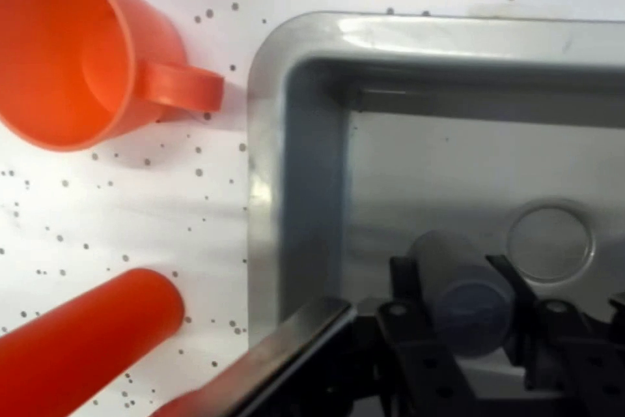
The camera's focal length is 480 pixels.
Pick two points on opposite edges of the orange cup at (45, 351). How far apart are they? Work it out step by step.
True size: about 3.4 cm
Opposite edges: (25, 324), (84, 401)
Size in pixels = sqrt((84 - 25)^2 + (401 - 324)^2) = 97 px
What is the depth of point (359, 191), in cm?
24.1
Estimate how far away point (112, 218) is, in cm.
20.5
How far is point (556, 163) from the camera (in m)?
0.218
